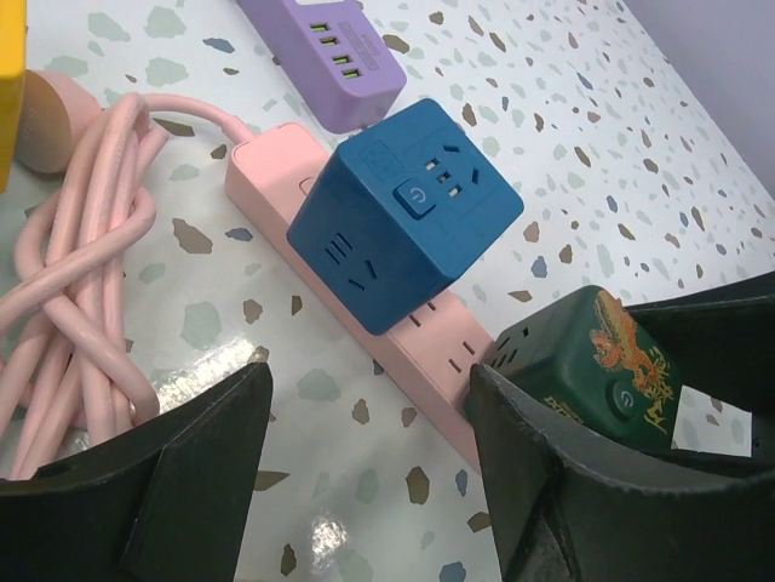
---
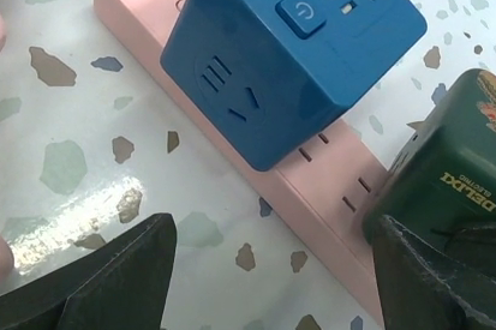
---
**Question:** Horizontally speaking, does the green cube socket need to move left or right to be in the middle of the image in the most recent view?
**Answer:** left

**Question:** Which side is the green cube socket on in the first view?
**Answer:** right

